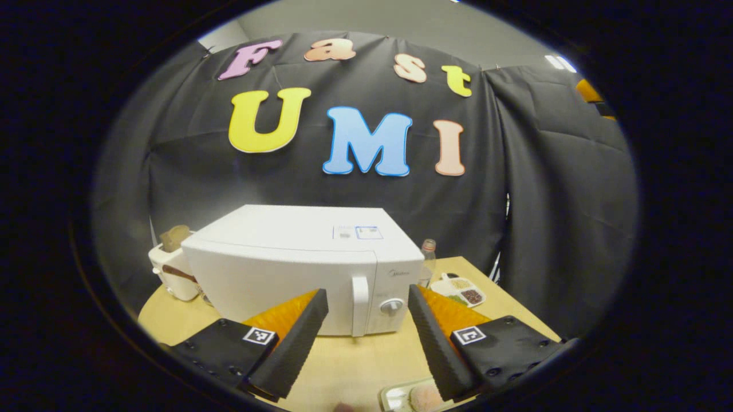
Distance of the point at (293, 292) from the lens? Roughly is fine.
Approximately 25 cm.

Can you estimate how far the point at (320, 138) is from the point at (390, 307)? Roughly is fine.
Approximately 68 cm.

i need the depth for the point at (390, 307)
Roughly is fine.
Approximately 29 cm.

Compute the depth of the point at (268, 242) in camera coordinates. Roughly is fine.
Approximately 26 cm.

